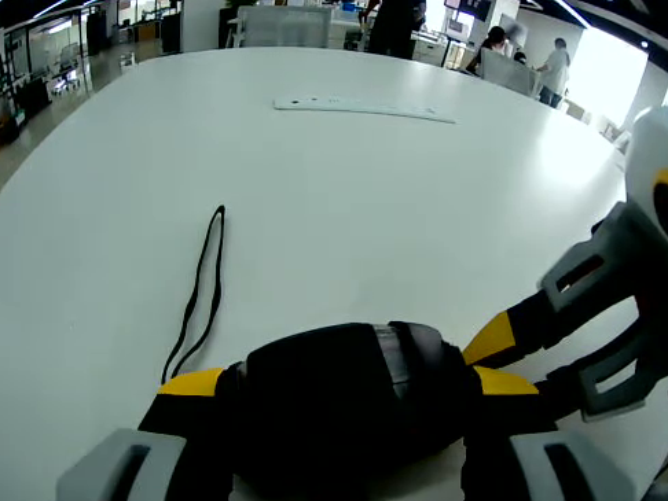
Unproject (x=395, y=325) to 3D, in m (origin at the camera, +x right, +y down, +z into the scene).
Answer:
(0.017, 0.022, 0.080)

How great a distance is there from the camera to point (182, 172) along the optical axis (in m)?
0.24

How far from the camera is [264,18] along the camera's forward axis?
1.13 meters

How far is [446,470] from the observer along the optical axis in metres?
0.11

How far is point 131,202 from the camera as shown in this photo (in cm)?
20.9

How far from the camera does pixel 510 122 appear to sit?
1.750 feet

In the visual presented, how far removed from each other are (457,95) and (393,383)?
2.375 ft

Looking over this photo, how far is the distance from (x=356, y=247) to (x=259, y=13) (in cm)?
159.2

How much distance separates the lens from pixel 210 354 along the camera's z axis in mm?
141

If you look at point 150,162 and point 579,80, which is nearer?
point 150,162

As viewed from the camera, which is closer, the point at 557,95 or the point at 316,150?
the point at 316,150

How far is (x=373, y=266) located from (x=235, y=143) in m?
0.20

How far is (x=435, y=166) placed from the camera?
305 millimetres

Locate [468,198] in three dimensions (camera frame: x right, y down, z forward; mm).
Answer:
(136, -53, 271)

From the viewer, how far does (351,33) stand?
2389 mm

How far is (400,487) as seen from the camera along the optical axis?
0.10 meters

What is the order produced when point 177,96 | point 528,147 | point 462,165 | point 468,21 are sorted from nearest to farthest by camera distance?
point 462,165 → point 177,96 → point 528,147 → point 468,21

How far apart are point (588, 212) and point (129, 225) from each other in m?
0.57

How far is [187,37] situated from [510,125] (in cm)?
531.7

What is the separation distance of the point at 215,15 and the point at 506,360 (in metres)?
5.56

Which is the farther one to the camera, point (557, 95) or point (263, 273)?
point (557, 95)

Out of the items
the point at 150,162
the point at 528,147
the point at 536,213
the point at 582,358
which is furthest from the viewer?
the point at 528,147

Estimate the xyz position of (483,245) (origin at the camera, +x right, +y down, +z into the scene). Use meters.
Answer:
(0.127, -0.004, 0.225)
